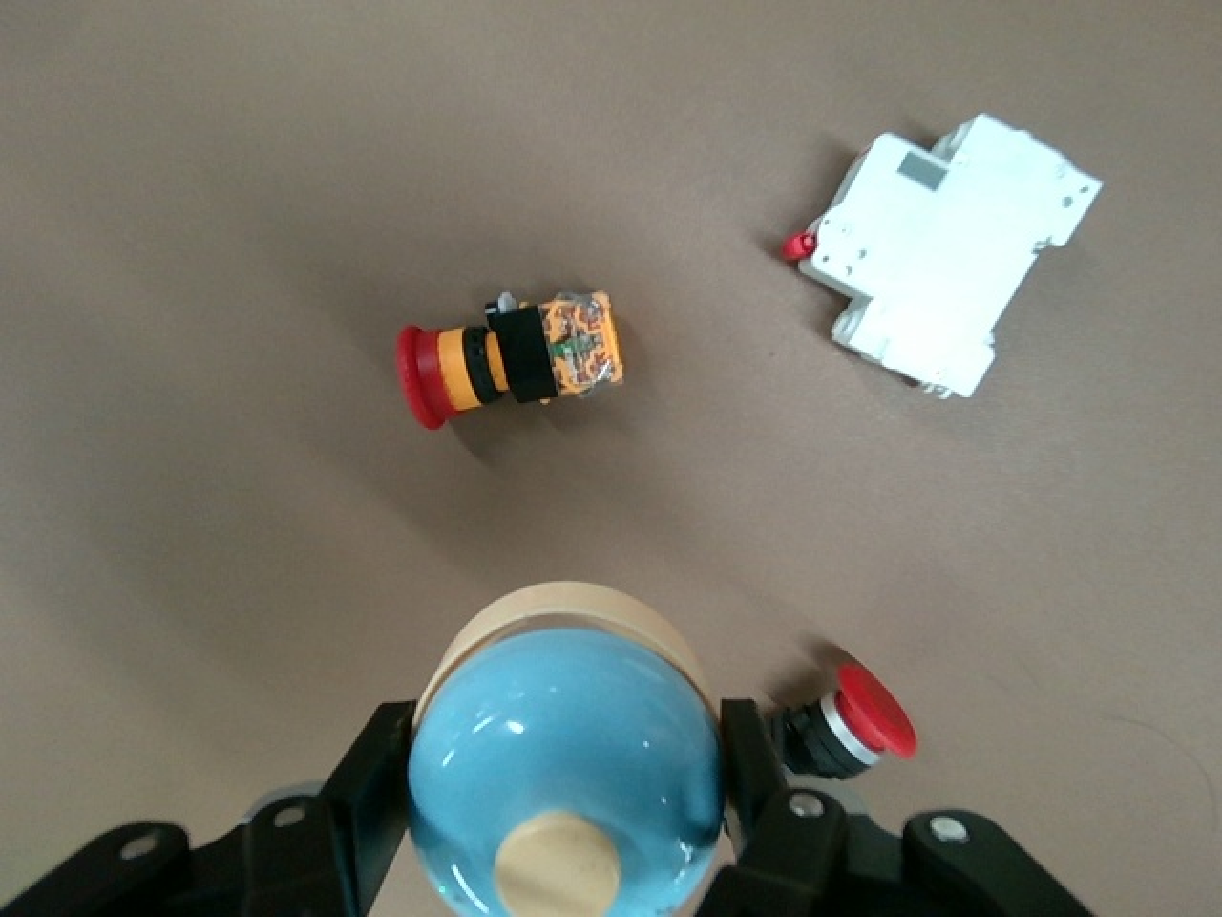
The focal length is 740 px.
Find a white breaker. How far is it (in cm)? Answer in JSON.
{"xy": [930, 237], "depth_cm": 22.6}
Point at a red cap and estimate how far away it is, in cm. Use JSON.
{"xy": [871, 715], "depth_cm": 26.2}
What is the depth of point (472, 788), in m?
0.121
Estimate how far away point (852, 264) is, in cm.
23.1
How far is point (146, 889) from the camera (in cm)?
9.6
